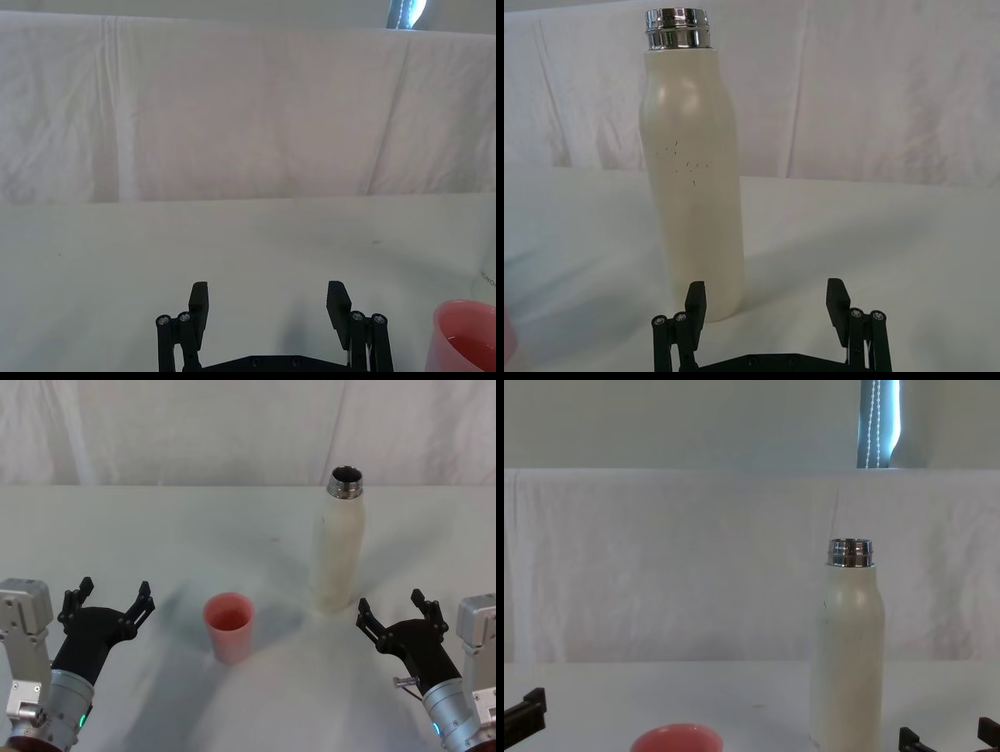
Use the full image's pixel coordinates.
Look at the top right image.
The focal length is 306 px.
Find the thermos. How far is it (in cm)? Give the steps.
Position in the image: (696, 170)
Edge pixels: (647, 169), (738, 158)
Apparent size = √((738 − 647)² + (169 − 158)²) = 92 px
Actual size ≈ 6.3 cm
Depth = focal length × actual size / apparent size = 306 × 6.3 / 92 = 21.0 cm
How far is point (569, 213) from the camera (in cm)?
44.3
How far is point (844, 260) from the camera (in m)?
0.316
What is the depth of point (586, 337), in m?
0.237
